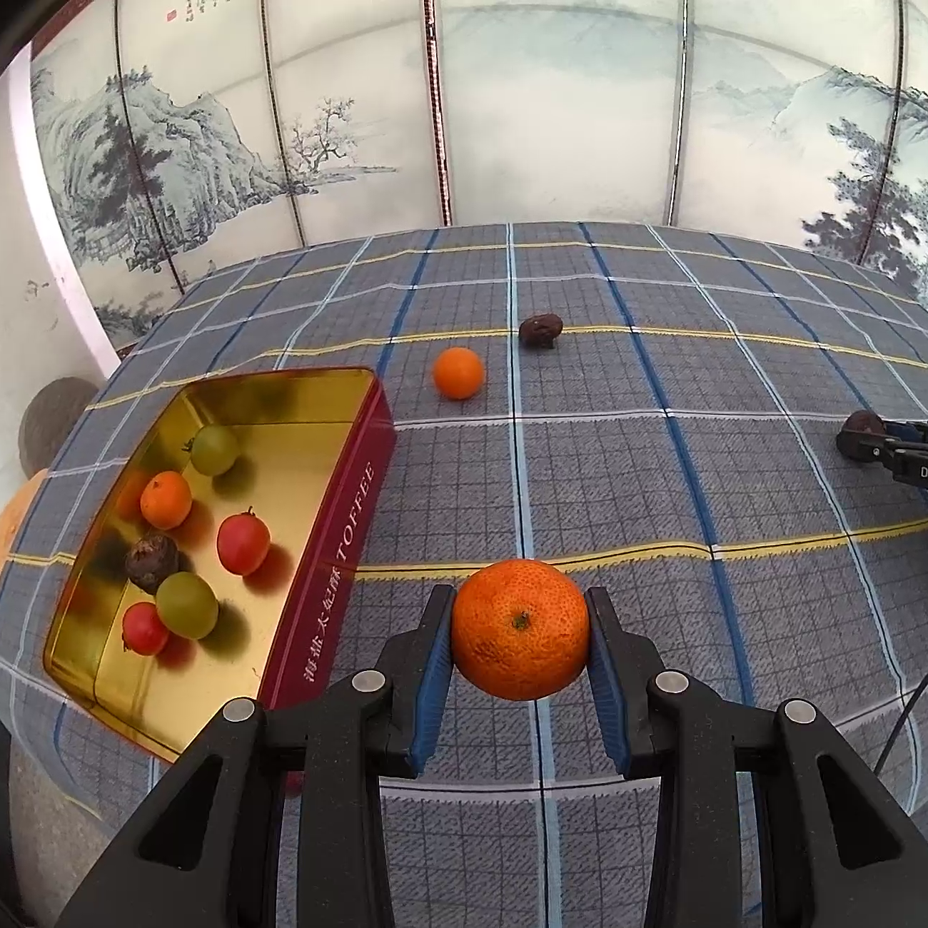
Width of the large orange mandarin located at 521,632 please.
1) 18 mm
2) 32 mm

2

How far away from the viewer does the dark fruit located at 152,559 sit?
1) 192 mm
2) 108 mm
3) 343 mm

1

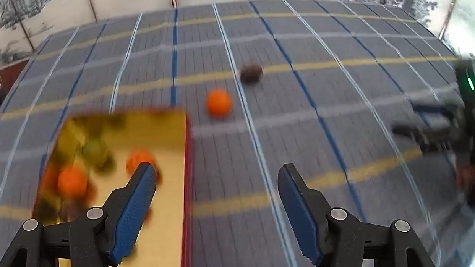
Width of the orange located at 218,99 please.
1) 159 mm
2) 57 mm
3) 35 mm
4) 95 mm

3

How far away from the viewer does the dark brown fruit sit?
1) 566 mm
2) 358 mm

2

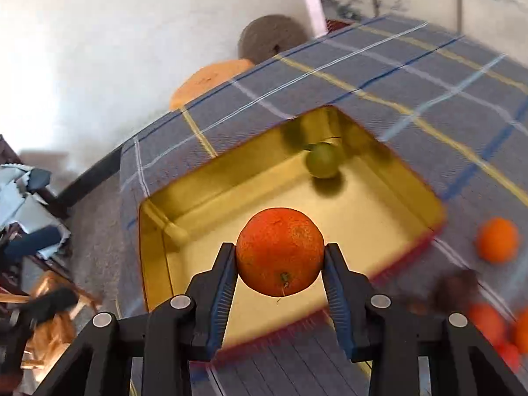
Width of the green fruit please.
1) 92 mm
2) 20 mm
3) 34 mm
4) 55 mm

3

How far away from the viewer does the orange located at 279,244 sit?
1) 56 mm
2) 102 mm

2

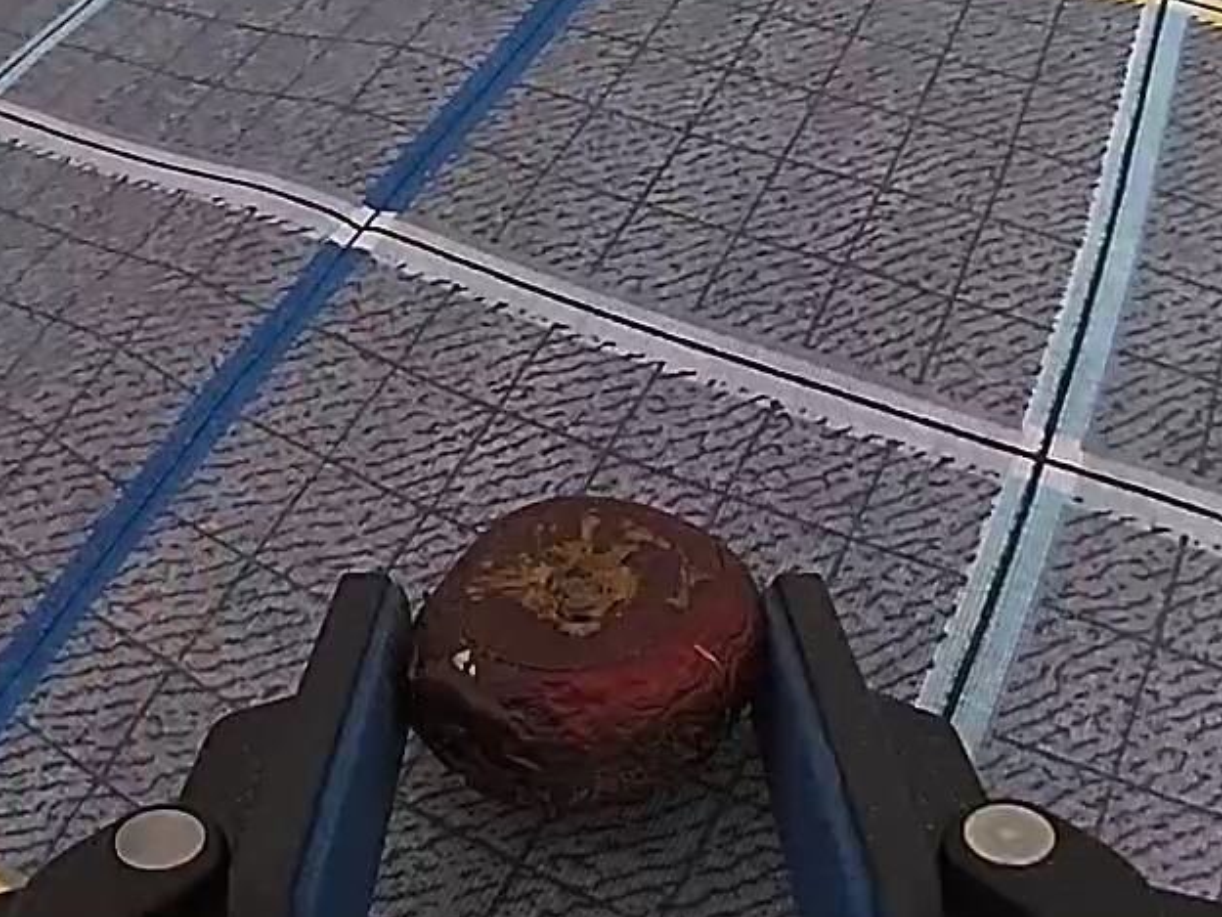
Width of the dark brown wrinkled fruit located at 589,644 please.
1) 92 mm
2) 29 mm
3) 52 mm

2

How far away from the viewer does the dark brown wrinkled fruit located at 589,644 sit?
1) 102 mm
2) 26 mm
3) 51 mm

1

